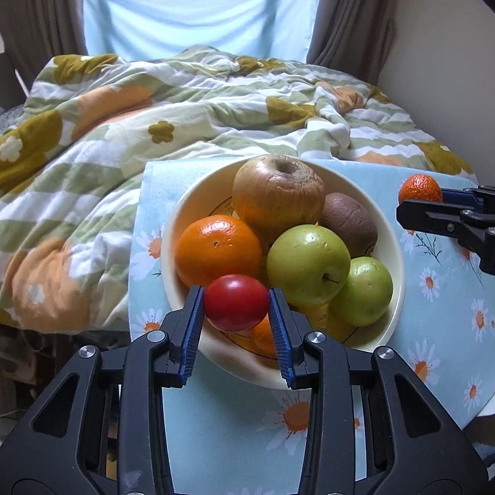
### To find the kiwi in a copy of this photo flipped top-to-bottom, should you look on the left or right?
right

### Looking at this photo directly, which side of the picture is the kiwi on, right or left?
right

### In a depth visualization where nearer surfaces are drawn brighter, which would appear brighter, the kiwi or the cherry tomato @ 235,301?
the cherry tomato

### If objects were handed over in order from the top of the image to the bottom, which of the cherry tomato @ 235,301 or the kiwi would be handed over last?
the cherry tomato

### Assuming they are the same real size, which would fill more of this camera's frame, the cherry tomato @ 235,301 or the kiwi?
the cherry tomato

